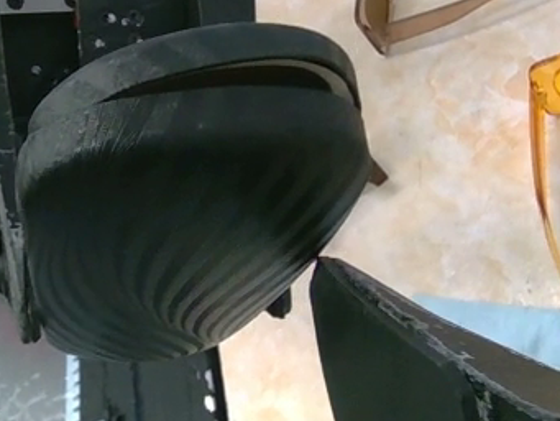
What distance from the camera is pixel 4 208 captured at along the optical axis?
7.14 inches

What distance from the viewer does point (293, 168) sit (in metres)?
0.108

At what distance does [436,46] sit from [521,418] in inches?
18.32

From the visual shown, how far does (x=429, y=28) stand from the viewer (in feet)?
1.673

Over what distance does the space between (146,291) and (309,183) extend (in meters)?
0.039

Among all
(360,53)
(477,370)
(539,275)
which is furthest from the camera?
(360,53)

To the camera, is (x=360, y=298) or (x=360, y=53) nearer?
(x=360, y=298)

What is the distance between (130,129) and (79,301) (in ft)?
0.159

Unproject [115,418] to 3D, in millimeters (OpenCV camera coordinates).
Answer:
(-114, 144, 487)

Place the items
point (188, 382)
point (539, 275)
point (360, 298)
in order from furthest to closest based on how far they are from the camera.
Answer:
point (188, 382) → point (539, 275) → point (360, 298)

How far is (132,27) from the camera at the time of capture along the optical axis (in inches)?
9.45

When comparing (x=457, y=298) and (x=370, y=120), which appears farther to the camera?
(x=370, y=120)

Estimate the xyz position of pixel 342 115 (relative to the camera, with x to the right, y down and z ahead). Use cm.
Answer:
(0.9, -1.4, 10.9)

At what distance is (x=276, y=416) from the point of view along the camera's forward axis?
1.438 feet

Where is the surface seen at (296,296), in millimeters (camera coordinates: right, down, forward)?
(8, 55, 473)

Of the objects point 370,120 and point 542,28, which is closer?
point 542,28

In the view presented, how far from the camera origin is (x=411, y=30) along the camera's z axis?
0.513m

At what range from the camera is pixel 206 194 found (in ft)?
0.351

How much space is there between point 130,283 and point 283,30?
5.2 cm

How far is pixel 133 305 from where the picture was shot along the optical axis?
0.134m

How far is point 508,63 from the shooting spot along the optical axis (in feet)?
1.576
